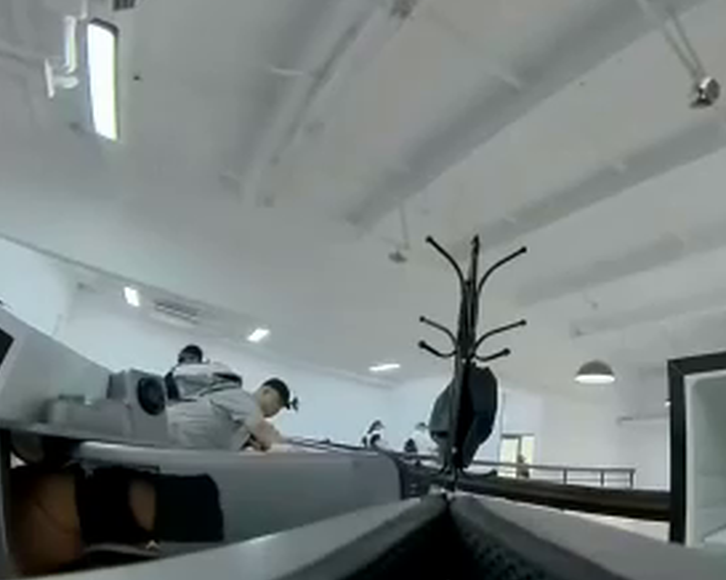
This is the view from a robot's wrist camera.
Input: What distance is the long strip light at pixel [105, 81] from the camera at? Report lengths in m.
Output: 3.28 metres
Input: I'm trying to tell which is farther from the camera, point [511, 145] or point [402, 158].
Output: point [402, 158]
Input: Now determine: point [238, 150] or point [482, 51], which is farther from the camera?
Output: point [238, 150]
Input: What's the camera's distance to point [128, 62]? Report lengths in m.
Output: 3.67 metres
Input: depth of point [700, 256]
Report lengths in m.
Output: 3.91 metres
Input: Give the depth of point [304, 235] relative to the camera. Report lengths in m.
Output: 5.75 metres
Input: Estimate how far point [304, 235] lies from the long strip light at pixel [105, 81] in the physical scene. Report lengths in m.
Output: 3.13 metres
